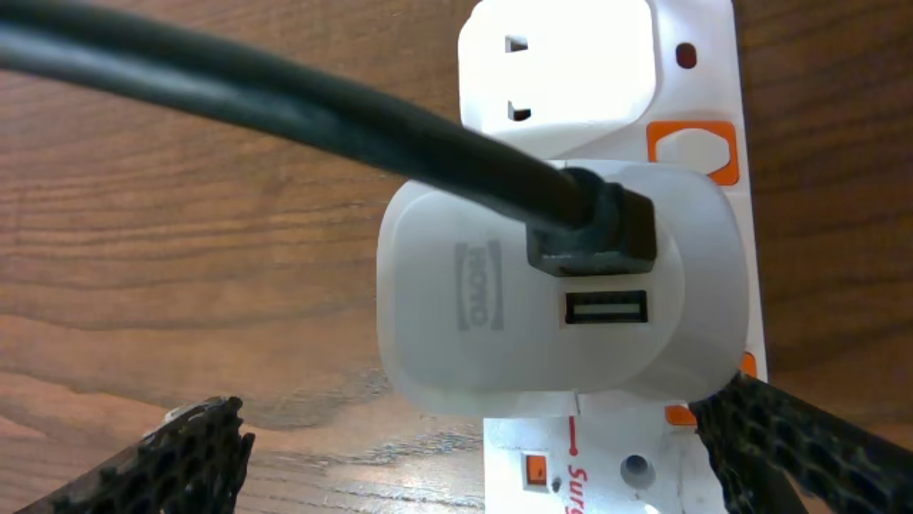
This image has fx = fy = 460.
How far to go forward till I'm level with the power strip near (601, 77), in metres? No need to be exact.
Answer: 0.05 m in the pointing direction.
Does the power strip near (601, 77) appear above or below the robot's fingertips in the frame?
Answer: The power strip near (601, 77) appears above the robot's fingertips in the frame.
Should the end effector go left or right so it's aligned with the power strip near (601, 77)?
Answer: I'd say right.
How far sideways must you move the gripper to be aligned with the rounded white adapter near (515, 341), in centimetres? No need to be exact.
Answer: Maybe 1 cm to the right.
